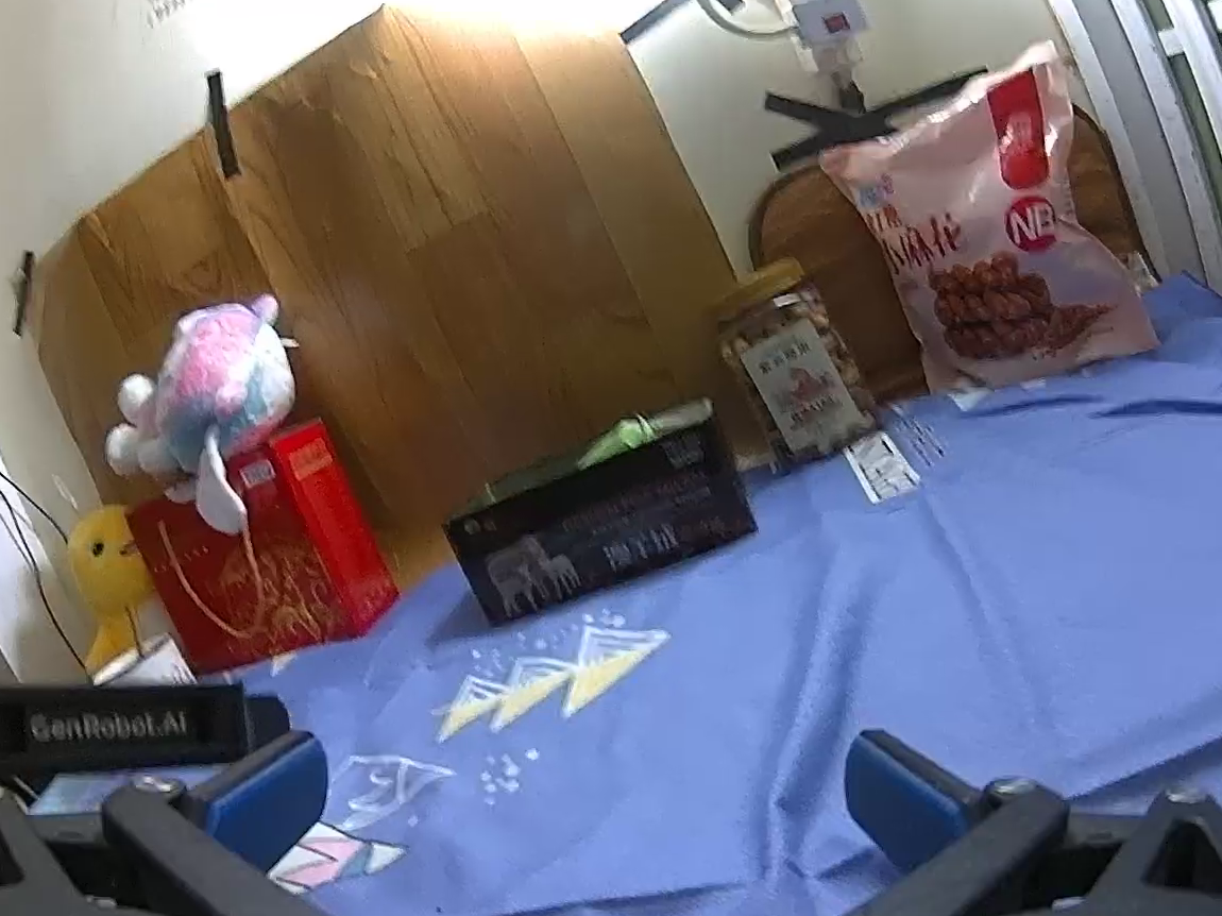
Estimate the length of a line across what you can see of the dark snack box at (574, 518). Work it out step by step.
Physical span ≈ 20.3 cm
Endpoints: (459, 561), (731, 461)
Span in pixels = √((731 - 459)² + (561 - 461)²) = 290 px
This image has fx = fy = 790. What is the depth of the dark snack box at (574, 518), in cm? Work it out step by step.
Distance from the camera = focal length × physical span / span in pixels = 790 × 20.3 / 290 = 55.3 cm
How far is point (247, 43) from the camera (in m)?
0.647
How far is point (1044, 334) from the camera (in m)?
0.503
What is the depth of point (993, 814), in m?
0.079
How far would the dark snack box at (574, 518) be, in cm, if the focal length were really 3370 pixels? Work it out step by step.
Distance from the camera = focal length × physical span / span in pixels = 3370 × 20.3 / 290 = 235.9 cm
